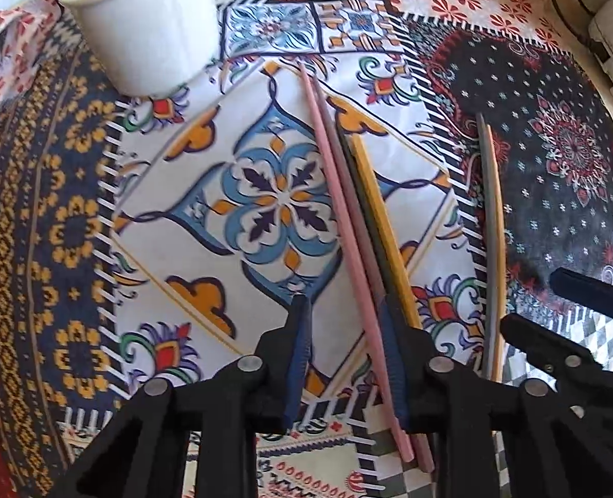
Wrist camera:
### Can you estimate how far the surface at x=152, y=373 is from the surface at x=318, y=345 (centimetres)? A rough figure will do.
8 cm

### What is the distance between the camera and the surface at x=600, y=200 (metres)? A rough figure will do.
0.17 m

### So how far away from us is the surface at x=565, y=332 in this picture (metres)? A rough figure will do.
0.15 m

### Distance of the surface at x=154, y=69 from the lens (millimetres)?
146 mm

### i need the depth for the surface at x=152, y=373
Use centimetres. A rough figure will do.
14 cm

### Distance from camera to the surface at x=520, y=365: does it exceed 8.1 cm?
Yes

